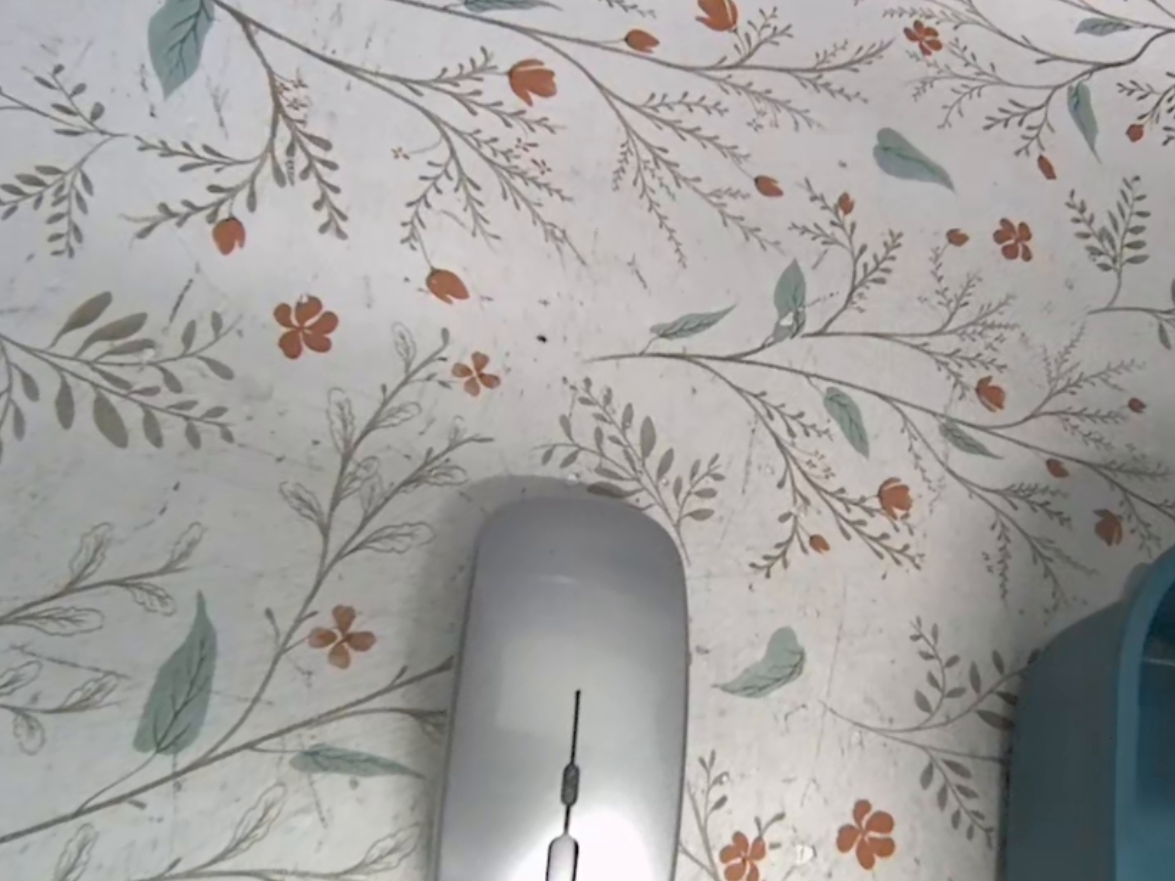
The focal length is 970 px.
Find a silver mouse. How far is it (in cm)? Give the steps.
Pixel: (568, 710)
Opposite edges: (449, 731), (683, 749)
Apparent size = sqrt((683 - 449)^2 + (749 - 731)^2) = 235 px
Actual size ≈ 5.4 cm
Distance from the camera = focal length * actual size / apparent size = 970 * 5.4 / 235 = 22.3 cm
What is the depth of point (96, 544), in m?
0.228
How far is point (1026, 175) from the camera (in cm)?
35.2
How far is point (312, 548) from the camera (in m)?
0.242
